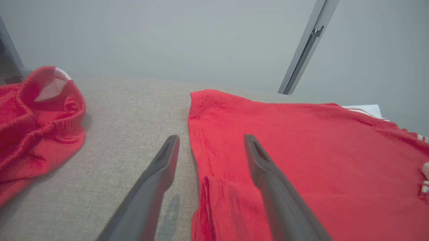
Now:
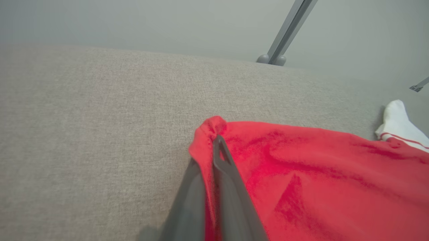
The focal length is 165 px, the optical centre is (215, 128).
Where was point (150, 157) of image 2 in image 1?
[183, 119]
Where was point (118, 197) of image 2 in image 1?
[164, 131]
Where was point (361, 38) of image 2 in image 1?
[370, 74]
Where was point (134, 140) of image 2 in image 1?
[175, 112]
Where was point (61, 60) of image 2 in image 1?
[140, 79]
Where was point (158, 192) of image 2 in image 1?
[185, 132]
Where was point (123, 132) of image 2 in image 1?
[170, 109]
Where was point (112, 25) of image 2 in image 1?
[165, 71]
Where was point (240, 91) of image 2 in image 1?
hidden
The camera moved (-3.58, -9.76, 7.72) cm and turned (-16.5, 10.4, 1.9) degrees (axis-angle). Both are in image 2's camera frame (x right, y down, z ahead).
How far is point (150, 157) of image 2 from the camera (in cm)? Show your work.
Match in image 1: (183, 119)
Lens distortion: small
Without the rotation = (183, 119) rotated by (16.5, -10.4, -1.9) degrees = (146, 69)
Shift in y = 69 - 157 = -88 px
Pixels from centre = 69 - 128 = -59 px
Depth = (focal length · move down - pixels from centre · move ahead) / shift = (165 · (-9.76) - (-59) · 7.72) / (-88) = (-1610.4 - (-455.48)) / (-88) = -1154.92 / (-88) = 13.1 cm
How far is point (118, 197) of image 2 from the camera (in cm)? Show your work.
Match in image 1: (164, 131)
Lens distortion: small
Without the rotation = (164, 131) rotated by (16.5, -10.4, -1.9) degrees = (125, 83)
Shift in y = 83 - 197 = -114 px
Pixels from centre = 83 - 128 = -45 px
Depth = (focal length · move down - pixels from centre · move ahead) / shift = (165 · (-9.76) - (-45) · 7.72) / (-114) = (-1610.4 - (-347.4)) / (-114) = -1263 / (-114) = 11.1 cm
